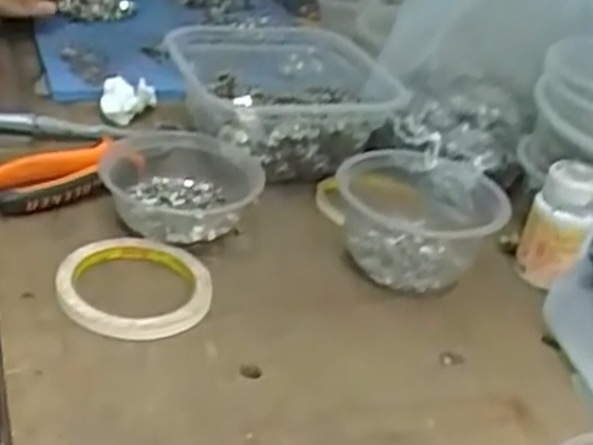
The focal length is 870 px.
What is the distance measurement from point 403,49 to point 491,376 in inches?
12.50

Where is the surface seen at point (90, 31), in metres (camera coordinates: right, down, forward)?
(-0.226, -0.209, 0.940)

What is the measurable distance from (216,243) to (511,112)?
304mm

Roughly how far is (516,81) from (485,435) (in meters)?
0.392

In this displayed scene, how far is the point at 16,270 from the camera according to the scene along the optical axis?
1.842 ft

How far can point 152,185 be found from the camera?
0.632 m

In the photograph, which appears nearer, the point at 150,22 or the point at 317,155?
the point at 317,155

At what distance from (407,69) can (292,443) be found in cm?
38.7

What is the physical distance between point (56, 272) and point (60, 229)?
0.063 metres

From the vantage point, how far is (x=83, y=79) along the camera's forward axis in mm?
824

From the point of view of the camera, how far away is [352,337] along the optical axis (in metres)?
0.546

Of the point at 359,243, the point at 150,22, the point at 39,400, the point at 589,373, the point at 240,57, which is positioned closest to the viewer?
the point at 39,400

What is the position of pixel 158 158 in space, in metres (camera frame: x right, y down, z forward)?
(-0.107, -0.049, 0.669)

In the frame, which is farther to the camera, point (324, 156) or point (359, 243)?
point (324, 156)

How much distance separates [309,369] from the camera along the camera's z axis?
1.688 ft

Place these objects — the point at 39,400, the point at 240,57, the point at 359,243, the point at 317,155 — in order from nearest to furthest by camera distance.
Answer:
the point at 39,400 → the point at 359,243 → the point at 317,155 → the point at 240,57

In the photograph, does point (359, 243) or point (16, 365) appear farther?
point (359, 243)

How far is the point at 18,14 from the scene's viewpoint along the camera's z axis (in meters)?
0.883

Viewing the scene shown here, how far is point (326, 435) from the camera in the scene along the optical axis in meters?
0.467

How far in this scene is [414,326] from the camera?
0.572 metres

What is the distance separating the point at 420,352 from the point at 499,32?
0.333 meters

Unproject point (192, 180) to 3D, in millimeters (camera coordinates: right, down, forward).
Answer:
(-78, -31, 649)

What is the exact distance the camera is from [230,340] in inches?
20.86
